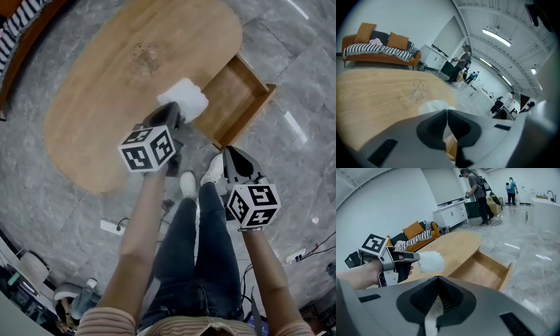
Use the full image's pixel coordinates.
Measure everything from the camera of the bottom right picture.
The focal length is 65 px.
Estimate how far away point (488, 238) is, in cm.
107.5
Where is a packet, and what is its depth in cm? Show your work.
Position in the image: (431, 261)
Opposite edges: (418, 262), (444, 262)
Size in pixels = 444 - 418 = 26 px
True size: about 9.9 cm
Depth = focal length * true size / size in pixels = 65 * 9.9 / 26 = 24.8 cm
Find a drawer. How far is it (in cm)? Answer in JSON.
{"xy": [482, 271], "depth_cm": 37.2}
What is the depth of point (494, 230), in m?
1.201
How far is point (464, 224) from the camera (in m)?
2.238
